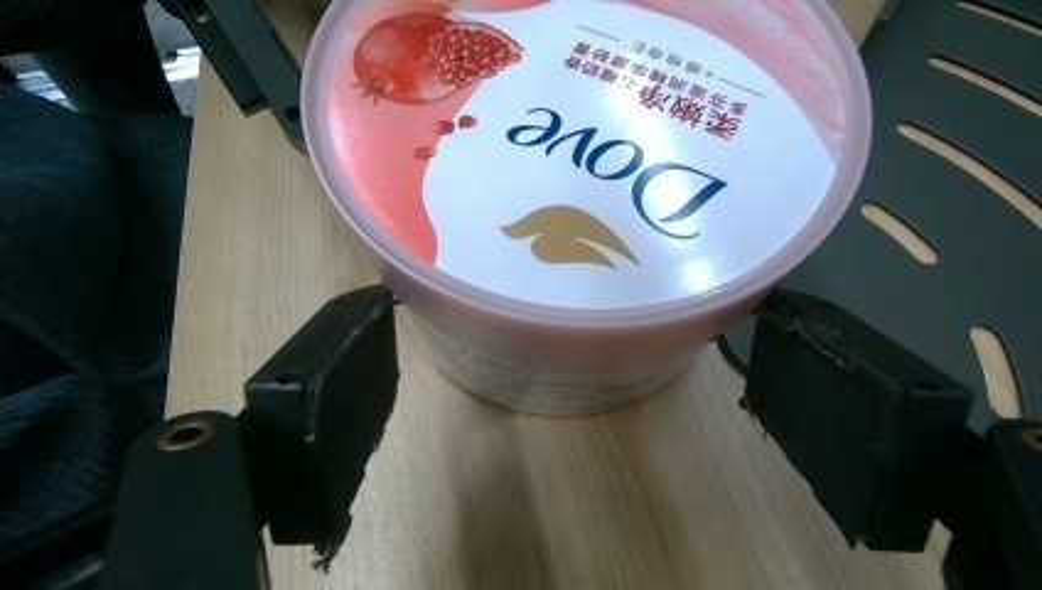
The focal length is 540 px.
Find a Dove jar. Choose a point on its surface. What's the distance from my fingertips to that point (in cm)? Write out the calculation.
Where the fingertips would meet: pixel (562, 325), depth ≈ 11.2 cm
Dove jar: pixel (588, 156), depth ≈ 7.2 cm
Ahead = object depth - fingertip depth = 7.2 - 11.2 = -4.0 cm
Right of the fingertips ≈ 0.0 cm
Down from the fingertips ≈ -2.5 cm
Total distance = sqrt(ahead^2 + right^2 + down^2) = sqrt((-4.0)^2 + 0.0^2 + (-2.5)^2) = 4.7 cm
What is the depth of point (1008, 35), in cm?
20.2
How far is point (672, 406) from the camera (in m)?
0.14
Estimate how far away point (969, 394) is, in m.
0.06
